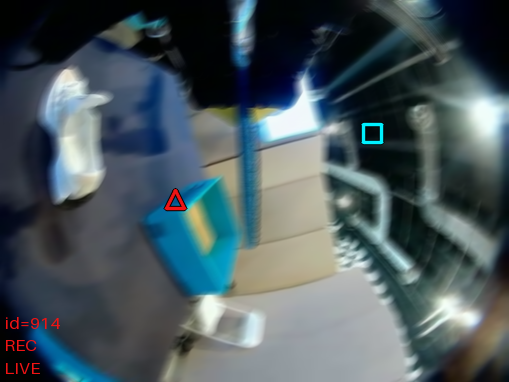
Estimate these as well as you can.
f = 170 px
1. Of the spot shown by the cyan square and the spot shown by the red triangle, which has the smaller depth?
spot shown by the red triangle
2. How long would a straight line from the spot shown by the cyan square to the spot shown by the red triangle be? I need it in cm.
547.6
